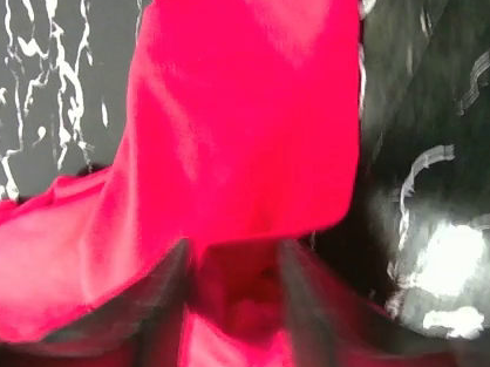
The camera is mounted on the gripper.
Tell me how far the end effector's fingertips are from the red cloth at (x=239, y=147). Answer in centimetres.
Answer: It measures 3.5 cm.
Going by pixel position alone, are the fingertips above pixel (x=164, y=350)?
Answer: Yes.
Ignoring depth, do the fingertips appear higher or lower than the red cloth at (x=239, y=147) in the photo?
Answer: The fingertips are lower in the photo.
